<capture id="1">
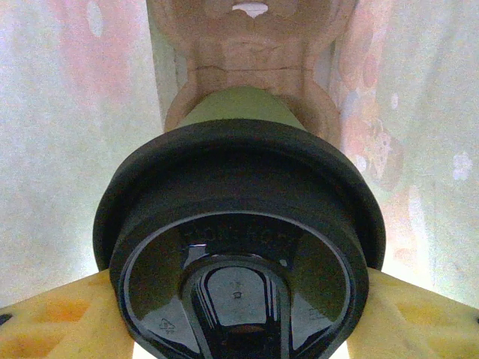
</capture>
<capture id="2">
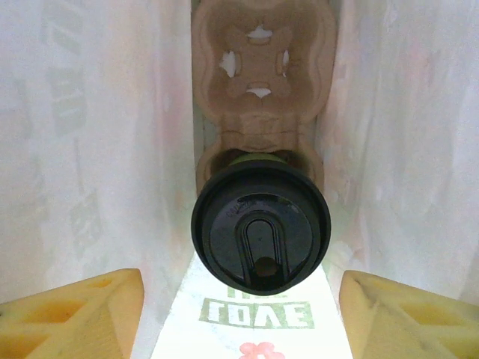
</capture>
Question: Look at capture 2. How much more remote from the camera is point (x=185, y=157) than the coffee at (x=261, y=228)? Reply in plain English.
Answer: By about 4 centimeters.

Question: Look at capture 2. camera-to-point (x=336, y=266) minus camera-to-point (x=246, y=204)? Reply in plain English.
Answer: Something like 4 centimeters.

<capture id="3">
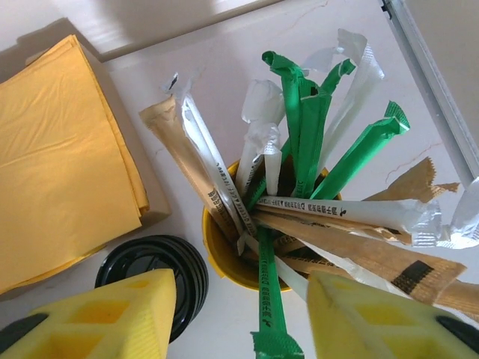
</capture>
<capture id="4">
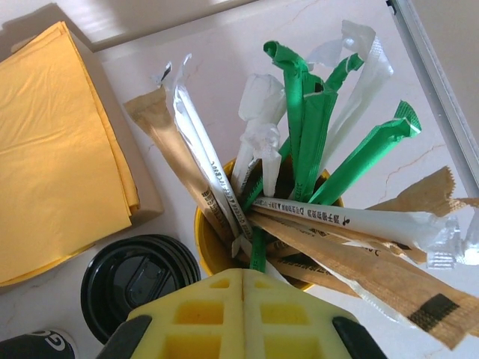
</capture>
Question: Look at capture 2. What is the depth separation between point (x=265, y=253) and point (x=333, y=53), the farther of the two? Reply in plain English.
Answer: Around 4 centimeters deeper.

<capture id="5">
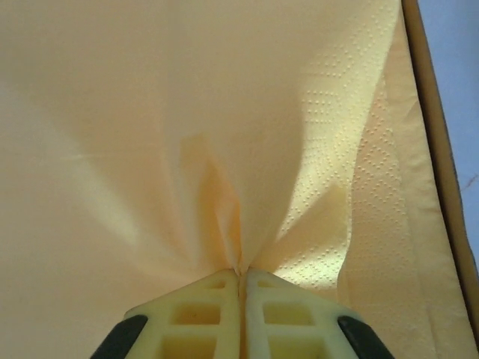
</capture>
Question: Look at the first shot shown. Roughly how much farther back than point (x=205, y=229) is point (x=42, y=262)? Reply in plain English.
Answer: 21 centimeters behind.

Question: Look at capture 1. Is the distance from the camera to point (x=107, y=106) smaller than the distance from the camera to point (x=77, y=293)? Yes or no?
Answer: No

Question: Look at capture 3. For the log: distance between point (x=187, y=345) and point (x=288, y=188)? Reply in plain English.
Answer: approx 20 centimeters

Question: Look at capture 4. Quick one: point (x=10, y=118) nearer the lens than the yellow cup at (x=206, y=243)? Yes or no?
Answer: No

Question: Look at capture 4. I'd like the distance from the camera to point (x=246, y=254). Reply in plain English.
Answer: The camera is 20 centimeters from point (x=246, y=254).

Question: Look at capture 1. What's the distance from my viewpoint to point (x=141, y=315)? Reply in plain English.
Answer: I'd estimate 8 centimeters.

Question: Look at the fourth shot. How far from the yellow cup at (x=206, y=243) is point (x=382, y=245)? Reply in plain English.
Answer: approx 12 centimeters

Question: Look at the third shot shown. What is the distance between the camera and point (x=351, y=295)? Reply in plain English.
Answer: Somewhere near 7 centimeters.

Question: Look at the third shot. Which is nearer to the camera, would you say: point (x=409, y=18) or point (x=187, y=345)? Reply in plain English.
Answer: Point (x=187, y=345) is closest.

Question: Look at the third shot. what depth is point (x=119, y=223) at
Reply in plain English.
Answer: It's roughly 26 centimeters from the lens.

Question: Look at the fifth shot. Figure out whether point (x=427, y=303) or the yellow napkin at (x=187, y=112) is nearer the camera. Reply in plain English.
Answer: Closer: point (x=427, y=303)

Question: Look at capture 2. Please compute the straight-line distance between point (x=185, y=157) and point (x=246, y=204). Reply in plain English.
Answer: ~7 centimeters

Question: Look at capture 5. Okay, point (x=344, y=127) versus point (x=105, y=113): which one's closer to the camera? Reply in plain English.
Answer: Looks like point (x=344, y=127).

